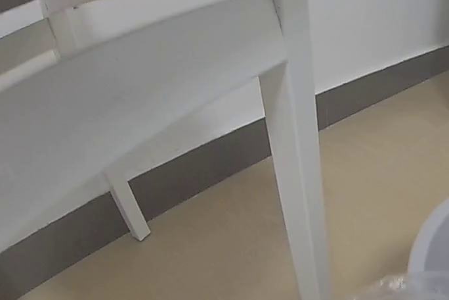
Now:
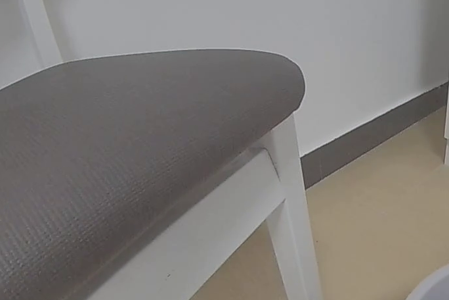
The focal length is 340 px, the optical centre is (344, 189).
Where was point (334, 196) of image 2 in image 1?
[342, 144]
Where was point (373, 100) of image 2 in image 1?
[387, 48]
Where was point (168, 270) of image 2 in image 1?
[116, 88]
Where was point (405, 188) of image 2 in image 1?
[416, 140]
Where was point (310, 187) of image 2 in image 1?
[315, 133]
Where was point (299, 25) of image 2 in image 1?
out of view
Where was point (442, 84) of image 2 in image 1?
out of view
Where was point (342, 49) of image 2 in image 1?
out of view
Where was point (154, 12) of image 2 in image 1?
out of view
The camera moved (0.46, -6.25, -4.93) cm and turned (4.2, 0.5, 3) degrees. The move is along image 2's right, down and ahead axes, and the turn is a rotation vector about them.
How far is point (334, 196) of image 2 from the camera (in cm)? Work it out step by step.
In image 1: (342, 144)
Lens distortion: small
Without the rotation = (342, 144) rotated by (-4.2, -0.5, -3) degrees = (337, 169)
Parallax in y = 169 - 196 = -27 px
Pixels from centre = 169 - 189 = -20 px
Depth = (focal length * move down - pixels from centre * move ahead) / parallax = (340 * (-6.25) - (-20) * (-4.93)) / (-27) = (-2125 - 98.6) / (-27) = -2223.6 / (-27) = 82.4 cm
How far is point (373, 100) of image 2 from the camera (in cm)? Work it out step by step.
In image 1: (387, 48)
Lens distortion: too large to triangulate
Depth ≈ 90.7 cm
